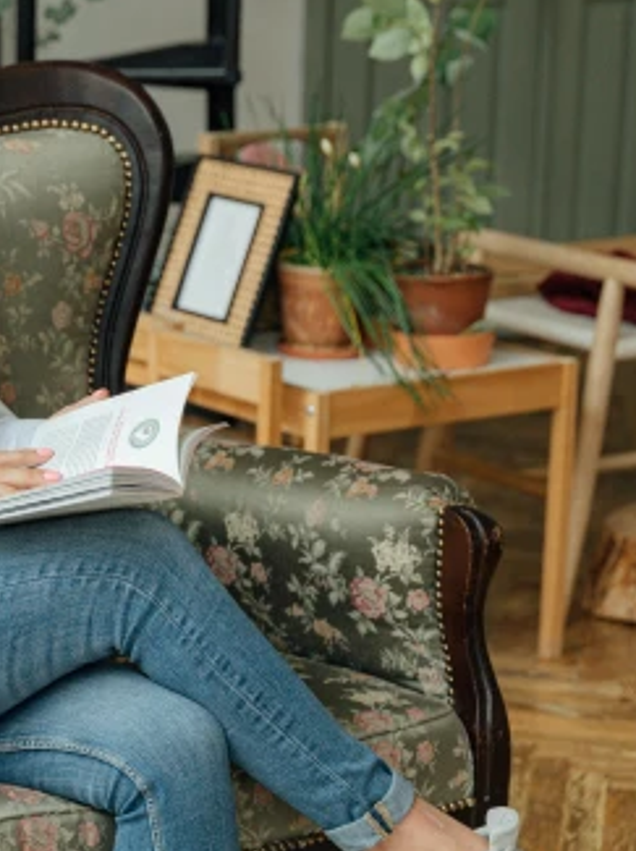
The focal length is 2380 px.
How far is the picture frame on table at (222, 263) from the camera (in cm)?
366.4
